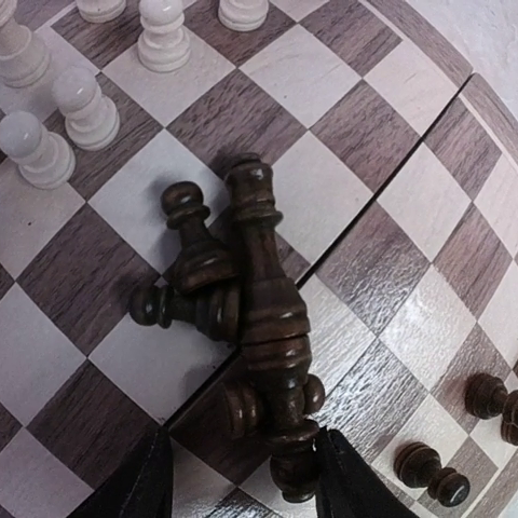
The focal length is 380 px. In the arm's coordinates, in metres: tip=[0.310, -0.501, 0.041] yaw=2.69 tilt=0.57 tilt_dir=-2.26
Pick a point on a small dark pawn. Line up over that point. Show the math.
Small dark pawn: pixel (487, 398)
Spot straight below the gripper: (239, 440)
Offset right in the picture ≈ 0.084 m
Offset up in the picture ≈ 0.004 m
Picture right, in the arm's axes = (cos(yaw), sin(yaw)) = (cos(2.69), sin(2.69)) = (-0.900, 0.436)
Picture up, in the arm's axes = (-sin(yaw), cos(yaw)) = (-0.436, -0.900)
Move = offset right × picture right + offset up × picture up = 0.084 × (-0.900, 0.436) + 0.004 × (-0.436, -0.900) = (-0.077, 0.033) m
Goal = tip + move = (0.310, -0.501) + (-0.077, 0.033) = (0.233, -0.468) m
Length of the move = √((-0.077)² + 0.033²) = 0.084 m
Lined up to begin with (within 0.02 m)? 0.084 ≥ 0.02, so no
